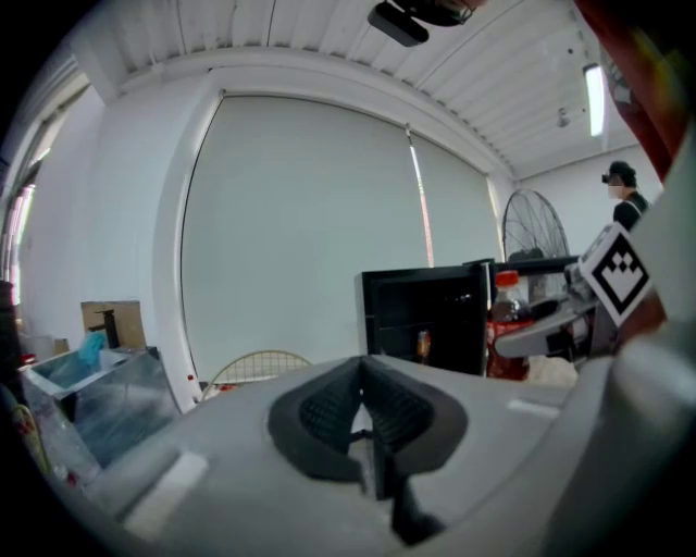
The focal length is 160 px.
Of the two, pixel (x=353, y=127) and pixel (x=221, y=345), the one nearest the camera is pixel (x=221, y=345).
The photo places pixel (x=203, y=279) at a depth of 28.7 inches.
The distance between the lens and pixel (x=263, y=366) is 32.8 inches.
